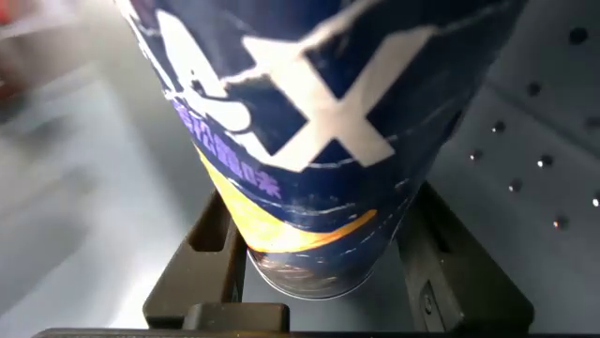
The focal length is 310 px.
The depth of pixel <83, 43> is 27 cm.
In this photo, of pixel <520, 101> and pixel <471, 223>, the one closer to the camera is pixel <520, 101>.
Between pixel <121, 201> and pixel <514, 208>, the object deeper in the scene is pixel <121, 201>.
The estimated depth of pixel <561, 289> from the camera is 15 cm.
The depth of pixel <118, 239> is 18 cm.
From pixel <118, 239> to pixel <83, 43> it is 20 cm.
